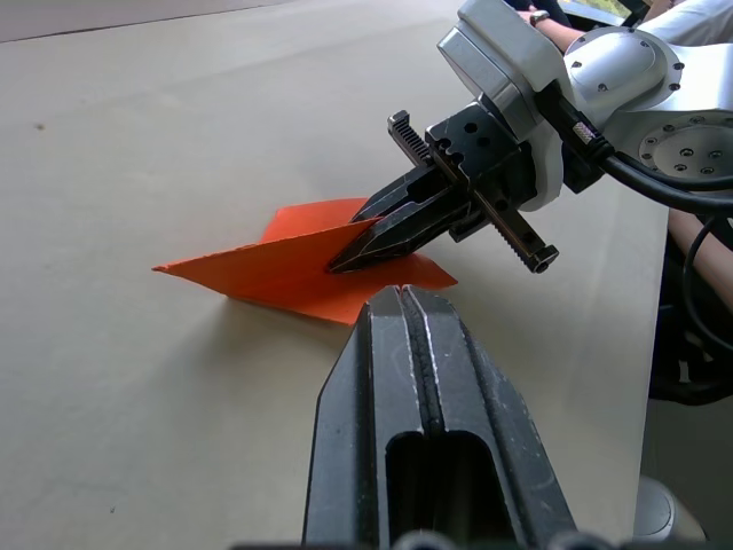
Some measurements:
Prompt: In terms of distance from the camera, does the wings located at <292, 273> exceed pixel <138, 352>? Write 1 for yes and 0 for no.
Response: 1

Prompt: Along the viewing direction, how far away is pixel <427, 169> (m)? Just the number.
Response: 0.218

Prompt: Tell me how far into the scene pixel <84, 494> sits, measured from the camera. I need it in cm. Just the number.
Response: 14.4

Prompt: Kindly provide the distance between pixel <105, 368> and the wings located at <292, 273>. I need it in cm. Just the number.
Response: 8.4

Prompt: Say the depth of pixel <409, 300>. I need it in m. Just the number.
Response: 0.085

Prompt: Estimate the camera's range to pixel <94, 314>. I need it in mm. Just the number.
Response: 182

